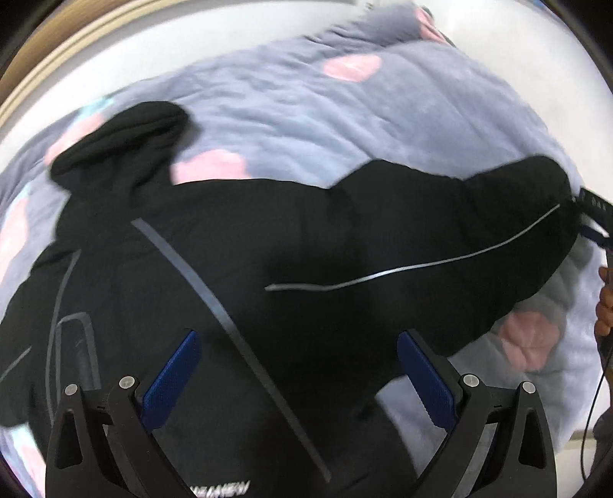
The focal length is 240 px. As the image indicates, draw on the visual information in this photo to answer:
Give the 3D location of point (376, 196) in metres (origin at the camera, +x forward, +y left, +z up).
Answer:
(0.228, -0.077, 0.063)

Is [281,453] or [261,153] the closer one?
[281,453]

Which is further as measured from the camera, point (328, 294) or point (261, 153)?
point (261, 153)

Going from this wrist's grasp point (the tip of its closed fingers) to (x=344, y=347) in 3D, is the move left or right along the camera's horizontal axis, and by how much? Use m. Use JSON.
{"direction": "right", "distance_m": 0.038}

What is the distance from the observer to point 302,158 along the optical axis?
0.974 feet

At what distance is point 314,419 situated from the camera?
6.75 inches

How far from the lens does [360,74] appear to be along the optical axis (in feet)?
1.102

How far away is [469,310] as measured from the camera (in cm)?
20.3

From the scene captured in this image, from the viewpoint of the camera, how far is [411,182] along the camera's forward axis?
0.779ft

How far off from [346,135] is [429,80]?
0.653ft

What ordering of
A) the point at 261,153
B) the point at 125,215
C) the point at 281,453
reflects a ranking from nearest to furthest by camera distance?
1. the point at 281,453
2. the point at 125,215
3. the point at 261,153

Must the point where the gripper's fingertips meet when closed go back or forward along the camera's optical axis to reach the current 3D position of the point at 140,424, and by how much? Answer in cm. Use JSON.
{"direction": "back", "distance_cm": 8.5}

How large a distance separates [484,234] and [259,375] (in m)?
0.292

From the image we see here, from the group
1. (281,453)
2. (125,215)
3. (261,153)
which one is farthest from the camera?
(261,153)

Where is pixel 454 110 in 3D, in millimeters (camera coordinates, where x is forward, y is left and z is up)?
(261, -243, 233)

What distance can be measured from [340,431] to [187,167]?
0.360m

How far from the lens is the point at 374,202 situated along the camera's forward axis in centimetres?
22.7

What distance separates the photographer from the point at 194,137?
1.025ft

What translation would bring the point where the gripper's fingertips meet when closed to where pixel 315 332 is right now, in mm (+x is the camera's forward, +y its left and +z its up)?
(67, -13, -29)

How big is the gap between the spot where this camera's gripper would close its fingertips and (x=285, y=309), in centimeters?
7.6

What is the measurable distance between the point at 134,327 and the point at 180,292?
2.62 inches

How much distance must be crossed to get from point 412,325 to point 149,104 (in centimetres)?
48.7

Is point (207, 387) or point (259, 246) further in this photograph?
point (259, 246)

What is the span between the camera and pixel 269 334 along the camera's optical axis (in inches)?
7.74

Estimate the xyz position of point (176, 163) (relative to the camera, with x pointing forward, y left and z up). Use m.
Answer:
(0.291, 0.182, 0.138)

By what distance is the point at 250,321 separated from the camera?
0.655ft

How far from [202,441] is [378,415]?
164 millimetres
